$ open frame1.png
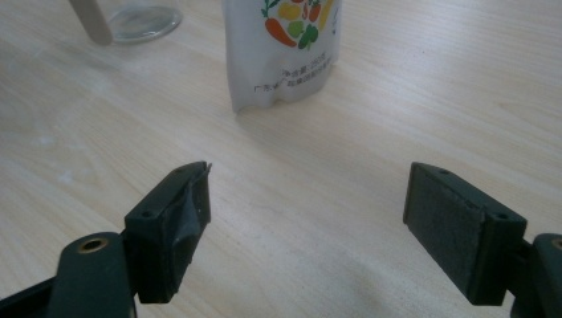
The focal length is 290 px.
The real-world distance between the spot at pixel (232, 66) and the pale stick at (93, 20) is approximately fifteen centimetres.
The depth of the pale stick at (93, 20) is twenty-three centimetres.
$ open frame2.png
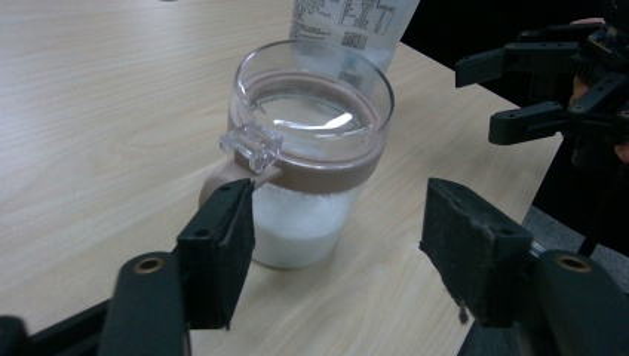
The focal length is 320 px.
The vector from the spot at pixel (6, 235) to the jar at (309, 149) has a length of eighteen centimetres.
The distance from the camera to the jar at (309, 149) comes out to fourteen centimetres.
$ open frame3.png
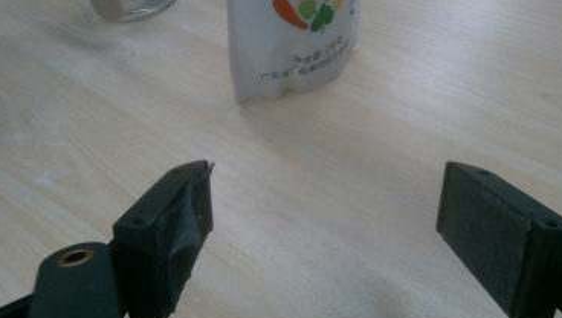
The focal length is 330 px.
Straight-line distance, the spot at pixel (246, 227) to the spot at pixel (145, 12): twenty-one centimetres.
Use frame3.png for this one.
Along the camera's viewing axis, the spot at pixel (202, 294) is thirteen centimetres out.
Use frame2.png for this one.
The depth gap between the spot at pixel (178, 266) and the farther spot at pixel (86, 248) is twelve centimetres.
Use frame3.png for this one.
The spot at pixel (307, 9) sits fifteen centimetres from the camera.
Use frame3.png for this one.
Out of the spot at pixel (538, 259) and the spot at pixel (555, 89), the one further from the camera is the spot at pixel (555, 89).
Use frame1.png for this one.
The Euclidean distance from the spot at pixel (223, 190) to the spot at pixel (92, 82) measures sixteen centimetres.
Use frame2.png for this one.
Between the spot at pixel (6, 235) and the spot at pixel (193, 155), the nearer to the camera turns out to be the spot at pixel (6, 235).
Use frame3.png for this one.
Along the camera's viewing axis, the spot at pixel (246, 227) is fifteen centimetres out.
